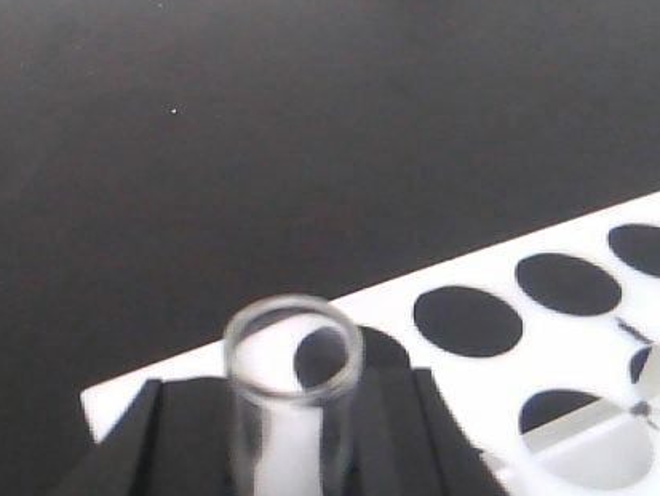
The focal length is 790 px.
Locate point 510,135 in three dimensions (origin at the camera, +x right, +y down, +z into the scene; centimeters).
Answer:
(9.6, -6.0, 42.8)

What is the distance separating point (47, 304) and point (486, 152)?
23.2 centimetres

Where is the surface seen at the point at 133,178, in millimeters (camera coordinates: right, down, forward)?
(-95, -33, 376)

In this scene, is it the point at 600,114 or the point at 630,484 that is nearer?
the point at 630,484

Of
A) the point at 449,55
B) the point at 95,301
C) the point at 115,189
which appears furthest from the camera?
the point at 449,55

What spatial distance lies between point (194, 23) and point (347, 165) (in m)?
0.199

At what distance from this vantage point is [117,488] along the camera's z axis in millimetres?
84

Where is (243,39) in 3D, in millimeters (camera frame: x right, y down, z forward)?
(-56, -136, 512)

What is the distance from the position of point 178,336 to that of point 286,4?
0.340 meters

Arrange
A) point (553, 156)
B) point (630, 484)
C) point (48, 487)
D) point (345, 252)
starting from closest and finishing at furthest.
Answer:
point (630, 484) → point (48, 487) → point (345, 252) → point (553, 156)

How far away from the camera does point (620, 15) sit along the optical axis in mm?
571

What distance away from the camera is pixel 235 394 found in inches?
3.88

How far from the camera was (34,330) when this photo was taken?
0.958 ft

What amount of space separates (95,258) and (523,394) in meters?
0.220

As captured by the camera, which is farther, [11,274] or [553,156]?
[553,156]

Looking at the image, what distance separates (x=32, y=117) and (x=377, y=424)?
36.9cm

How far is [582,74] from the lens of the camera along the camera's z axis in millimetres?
491

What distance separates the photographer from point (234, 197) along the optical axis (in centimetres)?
36.8

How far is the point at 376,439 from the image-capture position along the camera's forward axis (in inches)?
3.86

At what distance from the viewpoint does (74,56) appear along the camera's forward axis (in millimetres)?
478

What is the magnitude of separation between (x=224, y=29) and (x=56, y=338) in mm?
296

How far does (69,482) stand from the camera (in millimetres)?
85

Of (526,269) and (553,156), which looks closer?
(526,269)
